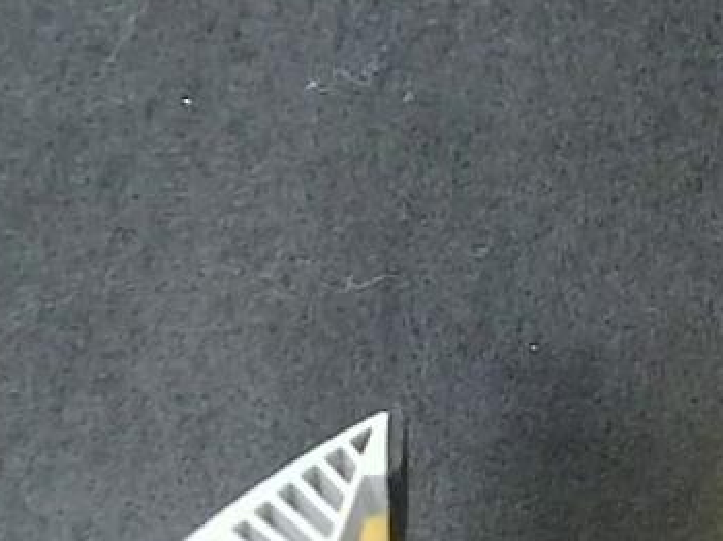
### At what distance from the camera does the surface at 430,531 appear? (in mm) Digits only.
156

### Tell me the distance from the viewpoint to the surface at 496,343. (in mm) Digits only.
158

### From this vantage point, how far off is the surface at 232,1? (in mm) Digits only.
174

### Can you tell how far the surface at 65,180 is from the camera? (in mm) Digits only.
175

